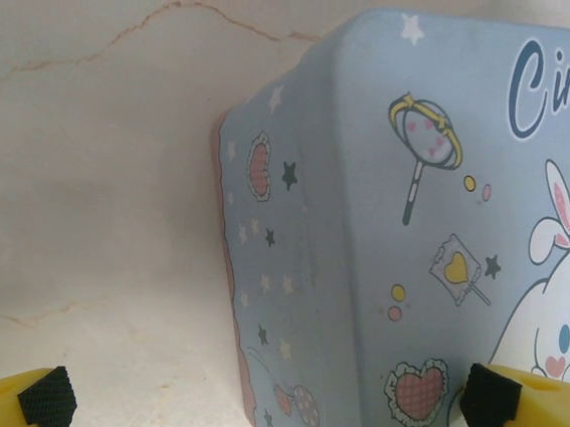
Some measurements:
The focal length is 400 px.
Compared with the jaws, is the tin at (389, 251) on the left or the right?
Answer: Confirmed: right.
